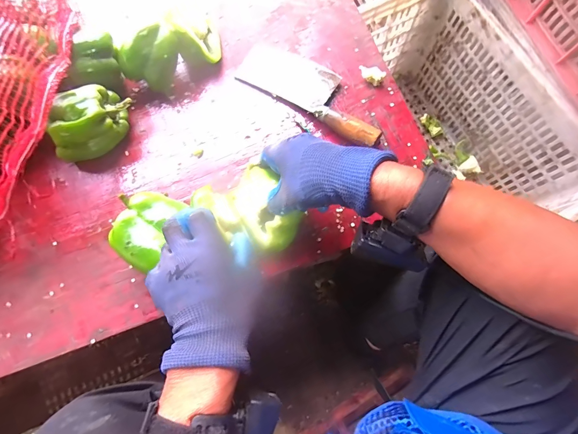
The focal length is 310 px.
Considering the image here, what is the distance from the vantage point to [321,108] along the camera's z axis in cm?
45.2

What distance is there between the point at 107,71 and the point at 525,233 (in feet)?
1.749

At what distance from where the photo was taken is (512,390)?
0.310m

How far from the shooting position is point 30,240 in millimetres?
432

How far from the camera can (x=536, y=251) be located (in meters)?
0.233

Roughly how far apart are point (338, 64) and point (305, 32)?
0.080 metres

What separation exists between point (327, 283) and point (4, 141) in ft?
2.045

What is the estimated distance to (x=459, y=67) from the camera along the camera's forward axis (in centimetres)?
69.7

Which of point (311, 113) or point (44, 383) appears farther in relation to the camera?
point (44, 383)

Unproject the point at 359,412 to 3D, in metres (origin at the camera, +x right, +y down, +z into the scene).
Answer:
(0.149, 0.411, 0.656)

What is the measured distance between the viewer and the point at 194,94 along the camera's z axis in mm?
490

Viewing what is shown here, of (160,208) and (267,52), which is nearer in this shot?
(160,208)

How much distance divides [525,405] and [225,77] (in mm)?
557

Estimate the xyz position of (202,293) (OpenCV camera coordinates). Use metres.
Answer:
(-0.074, 0.065, 0.267)

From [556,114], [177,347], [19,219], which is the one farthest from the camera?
[556,114]

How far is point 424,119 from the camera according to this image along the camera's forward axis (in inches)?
32.13

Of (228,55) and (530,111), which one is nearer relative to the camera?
(228,55)

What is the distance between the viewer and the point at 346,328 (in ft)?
2.406

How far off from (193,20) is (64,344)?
1.688 ft

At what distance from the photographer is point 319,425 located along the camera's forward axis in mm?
672

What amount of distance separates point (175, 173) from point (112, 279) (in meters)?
0.168

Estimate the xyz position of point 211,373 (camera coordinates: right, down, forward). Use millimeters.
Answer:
(-62, 127, 252)

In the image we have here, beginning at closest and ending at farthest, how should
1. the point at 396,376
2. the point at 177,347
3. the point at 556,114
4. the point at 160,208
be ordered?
the point at 177,347 → the point at 160,208 → the point at 556,114 → the point at 396,376
